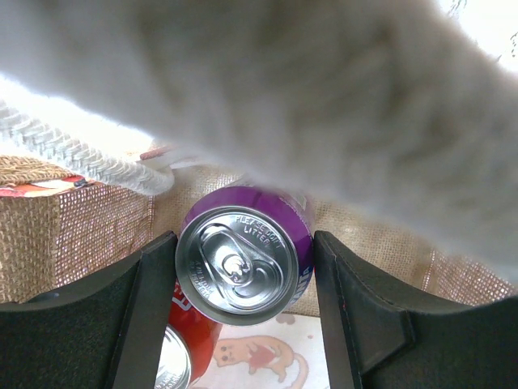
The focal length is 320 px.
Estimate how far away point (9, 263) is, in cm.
10.7
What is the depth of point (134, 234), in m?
0.200
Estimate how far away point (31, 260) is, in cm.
11.7
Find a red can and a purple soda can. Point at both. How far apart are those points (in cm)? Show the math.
Red can: pixel (191, 336), depth ≈ 14.9 cm
Purple soda can: pixel (244, 259), depth ≈ 12.6 cm
Offset across the image ≈ 4.8 cm
Depth offset = 14.9 − 12.6 = 2.3 cm
Straight-line distance = √(offset across the image² + depth offset²) = √(4.8² + 2.3²) = 5.3 cm
